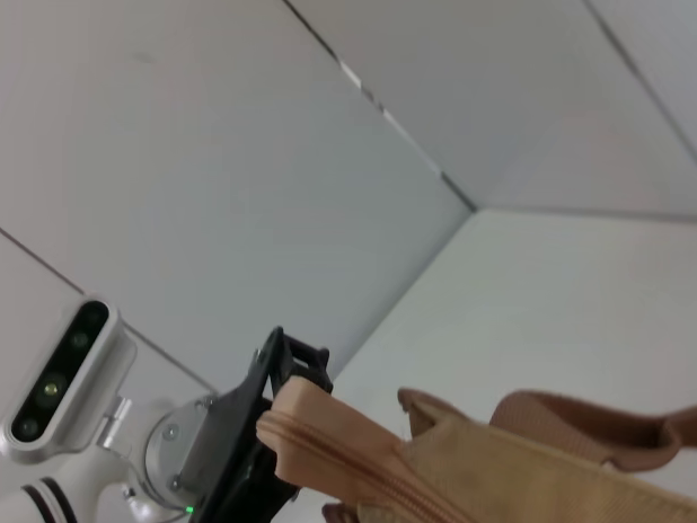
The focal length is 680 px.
sensor-to-spot at pixel [272, 122] distance (mm):
826
the spot at pixel [3, 236] z-depth (mm):
725
camera depth of the spot at pixel [306, 41] (mm):
831
camera depth of the spot at pixel [225, 182] (mm):
811
depth reading for the spot at pixel [408, 37] (mm):
684
point-to-point distance the spot at pixel [3, 236]–the spot at pixel [306, 41] (mm):
406
true distance the spot at pixel [272, 122] to the spot at pixel [225, 182] (mm):
93
